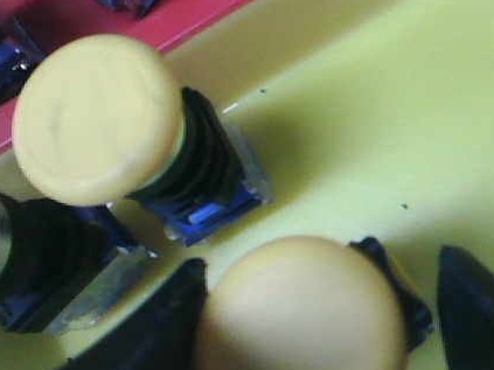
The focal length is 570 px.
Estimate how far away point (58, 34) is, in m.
0.222
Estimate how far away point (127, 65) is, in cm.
12.4
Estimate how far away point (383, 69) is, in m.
0.194
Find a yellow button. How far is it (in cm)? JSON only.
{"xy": [97, 118], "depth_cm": 12.3}
